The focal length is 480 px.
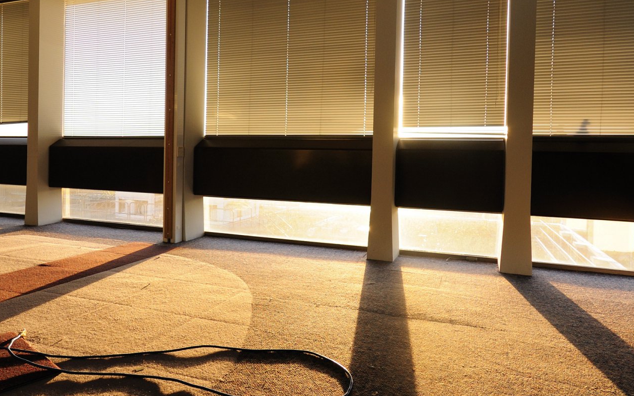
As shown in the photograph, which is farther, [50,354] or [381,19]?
[381,19]

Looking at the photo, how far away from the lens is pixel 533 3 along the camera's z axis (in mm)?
4443

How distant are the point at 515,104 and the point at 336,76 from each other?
175 cm

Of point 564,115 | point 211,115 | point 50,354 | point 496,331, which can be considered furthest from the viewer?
point 211,115

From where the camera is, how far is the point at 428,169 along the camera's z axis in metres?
4.84

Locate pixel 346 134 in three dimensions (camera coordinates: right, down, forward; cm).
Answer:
(30, -67, 523)

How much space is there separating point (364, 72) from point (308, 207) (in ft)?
5.26

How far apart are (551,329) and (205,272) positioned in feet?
8.06

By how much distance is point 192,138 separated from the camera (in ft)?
18.3

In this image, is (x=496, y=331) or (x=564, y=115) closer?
(x=496, y=331)

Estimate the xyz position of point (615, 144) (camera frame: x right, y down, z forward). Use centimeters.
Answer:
(249, -45, 449)

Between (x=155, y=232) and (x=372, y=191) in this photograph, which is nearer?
(x=372, y=191)

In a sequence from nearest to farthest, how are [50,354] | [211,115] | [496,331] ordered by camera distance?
[50,354], [496,331], [211,115]

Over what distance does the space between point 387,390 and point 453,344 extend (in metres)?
0.72

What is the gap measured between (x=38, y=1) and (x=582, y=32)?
6248 mm

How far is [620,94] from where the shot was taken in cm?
454

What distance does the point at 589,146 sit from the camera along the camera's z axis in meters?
4.53

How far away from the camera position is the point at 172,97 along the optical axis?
5.28 m

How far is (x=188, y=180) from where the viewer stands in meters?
5.54

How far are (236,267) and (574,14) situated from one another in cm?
372

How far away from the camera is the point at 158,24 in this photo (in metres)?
5.89

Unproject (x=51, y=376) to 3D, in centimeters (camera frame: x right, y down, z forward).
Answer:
(-112, 76, 191)

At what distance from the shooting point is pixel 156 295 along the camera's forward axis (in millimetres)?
3184
